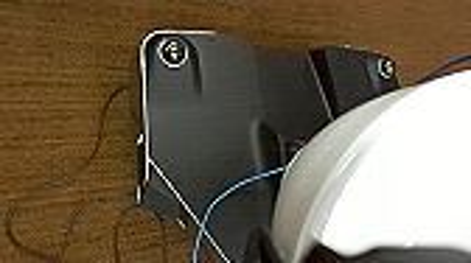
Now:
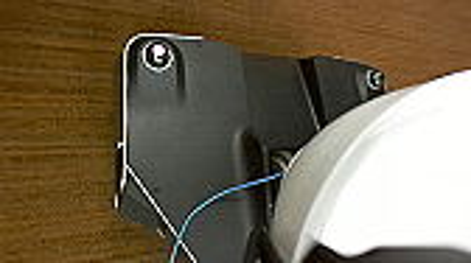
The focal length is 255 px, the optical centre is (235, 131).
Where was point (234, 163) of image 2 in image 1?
[251, 154]
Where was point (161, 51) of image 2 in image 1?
[176, 48]
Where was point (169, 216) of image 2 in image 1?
[191, 206]
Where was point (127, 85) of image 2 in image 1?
[146, 82]
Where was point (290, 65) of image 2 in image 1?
[301, 57]
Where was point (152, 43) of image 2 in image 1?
[169, 40]
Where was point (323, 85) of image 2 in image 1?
[335, 75]
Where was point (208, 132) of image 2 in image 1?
[225, 125]
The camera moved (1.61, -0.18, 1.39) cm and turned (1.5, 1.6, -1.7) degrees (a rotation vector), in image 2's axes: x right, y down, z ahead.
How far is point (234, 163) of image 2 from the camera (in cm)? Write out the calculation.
Same point in image 1: (251, 154)
Lens distortion: small
Corrected for the turn = (251, 154) rotated by (-1.5, -1.6, 1.7) degrees = (243, 161)
Parallax in x = 243 − 234 = 9 px, too small to triangulate
Estimated depth ≈ 45.1 cm
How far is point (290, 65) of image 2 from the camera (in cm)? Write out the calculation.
Same point in image 1: (301, 57)
Lens distortion: small
Corrected for the turn = (301, 57) rotated by (-1.5, -1.6, 1.7) degrees = (295, 67)
Parallax in x = 295 − 290 = 5 px, too small to triangulate
Estimated depth ≈ 64.1 cm
